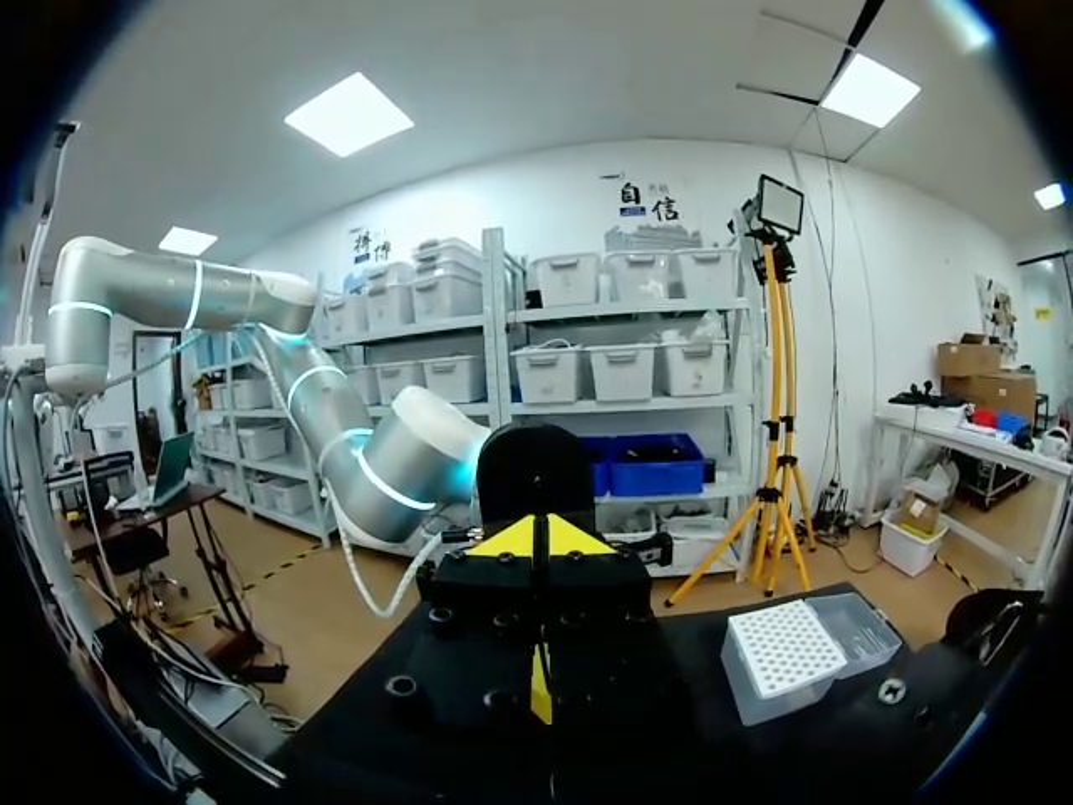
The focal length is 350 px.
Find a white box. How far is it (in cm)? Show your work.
Pixel: (624, 369)
Edges: (594, 372), (653, 372)
Apparent span = 653 − 594 = 59 px
Real span ≈ 24.1 cm
Distance from the camera = focal length × real span ÷ apparent span = 350 × 24.1 ÷ 59 = 143.0 cm
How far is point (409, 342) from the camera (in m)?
2.178
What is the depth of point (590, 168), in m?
1.954
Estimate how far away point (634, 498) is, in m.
1.449
